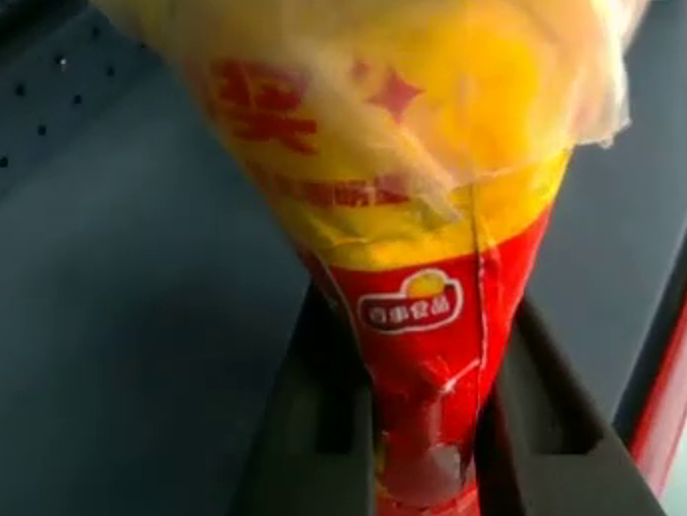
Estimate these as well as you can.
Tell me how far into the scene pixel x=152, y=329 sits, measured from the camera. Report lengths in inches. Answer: 10.7 in.
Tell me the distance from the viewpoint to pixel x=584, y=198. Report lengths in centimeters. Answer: 29.7 cm.
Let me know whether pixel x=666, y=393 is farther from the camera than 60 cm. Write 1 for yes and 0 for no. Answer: 0
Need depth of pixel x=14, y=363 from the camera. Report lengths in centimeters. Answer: 26.6 cm.
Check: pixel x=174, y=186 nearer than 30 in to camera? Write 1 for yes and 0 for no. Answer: 1
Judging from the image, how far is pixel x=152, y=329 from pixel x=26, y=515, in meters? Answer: 0.081 m.
